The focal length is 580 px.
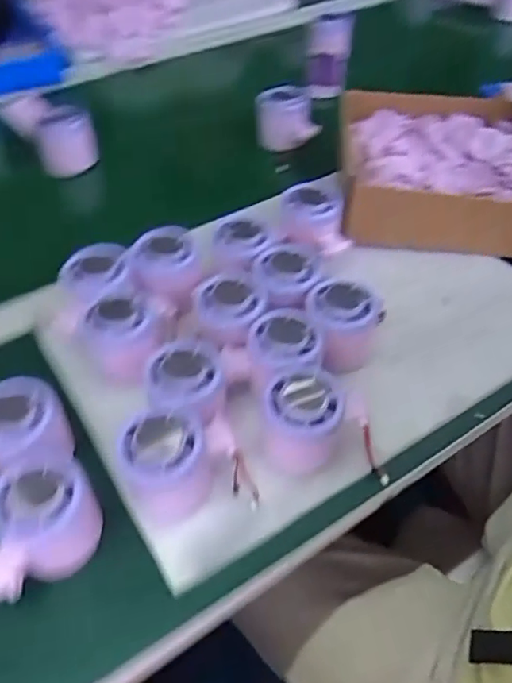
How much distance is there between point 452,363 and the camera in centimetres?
47.2

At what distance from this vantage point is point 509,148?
0.593 metres

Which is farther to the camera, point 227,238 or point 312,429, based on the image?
point 227,238

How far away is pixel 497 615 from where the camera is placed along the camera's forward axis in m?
0.435

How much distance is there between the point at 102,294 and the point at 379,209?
0.250 m

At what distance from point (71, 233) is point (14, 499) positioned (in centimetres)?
65.0

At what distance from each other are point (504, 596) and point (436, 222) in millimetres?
323

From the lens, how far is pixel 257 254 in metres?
0.485

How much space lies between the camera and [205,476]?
1.297ft

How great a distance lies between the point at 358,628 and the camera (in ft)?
1.550

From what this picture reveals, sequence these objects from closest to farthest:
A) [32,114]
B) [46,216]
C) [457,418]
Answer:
[457,418] < [32,114] < [46,216]

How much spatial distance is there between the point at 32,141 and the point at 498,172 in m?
0.529

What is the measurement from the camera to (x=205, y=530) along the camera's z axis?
0.383 meters

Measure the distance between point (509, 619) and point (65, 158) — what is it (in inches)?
24.64

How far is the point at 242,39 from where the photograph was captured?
956 millimetres

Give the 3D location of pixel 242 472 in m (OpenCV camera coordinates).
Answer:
(-0.009, 0.092, 0.404)

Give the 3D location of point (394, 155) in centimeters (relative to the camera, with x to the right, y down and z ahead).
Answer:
(13.9, -18.6, 58.8)

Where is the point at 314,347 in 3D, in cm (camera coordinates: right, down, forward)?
(4.2, 0.4, 41.7)

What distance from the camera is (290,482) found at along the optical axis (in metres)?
0.405

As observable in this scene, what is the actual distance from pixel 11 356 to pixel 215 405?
21.0cm

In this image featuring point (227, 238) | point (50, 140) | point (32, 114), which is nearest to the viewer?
point (227, 238)

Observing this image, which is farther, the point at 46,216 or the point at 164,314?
the point at 46,216
